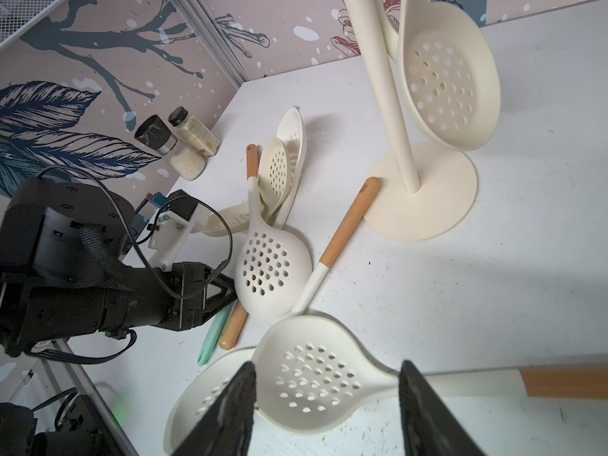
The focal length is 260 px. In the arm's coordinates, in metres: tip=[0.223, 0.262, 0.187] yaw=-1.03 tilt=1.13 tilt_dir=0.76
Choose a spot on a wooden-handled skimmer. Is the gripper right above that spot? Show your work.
Wooden-handled skimmer: at (313, 382)
Spot straight below the gripper: (409, 403)
Gap right in the picture: about -0.084 m
Gap up in the picture: about 0.017 m
Picture right, in the arm's axes = (cos(yaw), sin(yaw)) = (cos(-1.03), sin(-1.03)) = (0.515, -0.857)
Picture up, in the arm's axes = (-sin(yaw), cos(yaw)) = (0.857, 0.515)
Move = gap right * picture right + gap up * picture up = -0.084 * (0.515, -0.857) + 0.017 * (0.857, 0.515) = (-0.029, 0.081) m
Target = tip + move = (0.223, 0.262) + (-0.029, 0.081) = (0.194, 0.343) m
Length of the move = sqrt((-0.029)^2 + 0.081^2) = 0.086 m
Lined up (within 0.02 m)? 0.086 >= 0.02, so no
